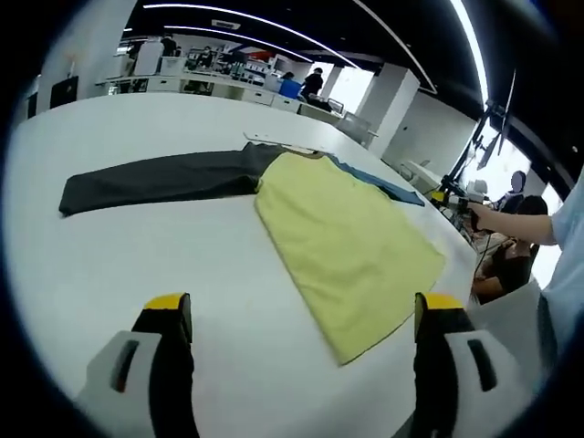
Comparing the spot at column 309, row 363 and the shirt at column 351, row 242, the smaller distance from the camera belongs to the spot at column 309, row 363.
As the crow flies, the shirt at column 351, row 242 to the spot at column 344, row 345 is 5.8 in.
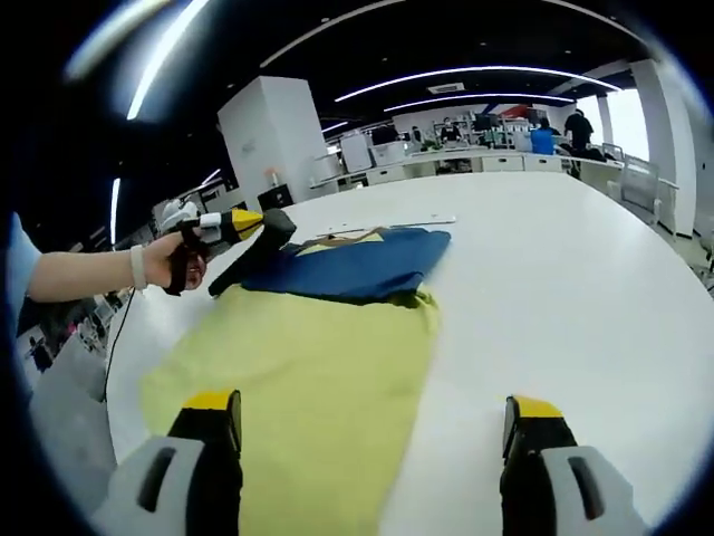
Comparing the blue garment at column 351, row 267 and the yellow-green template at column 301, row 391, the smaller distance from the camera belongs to the yellow-green template.
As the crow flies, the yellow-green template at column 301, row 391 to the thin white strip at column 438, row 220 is 13.8 in.
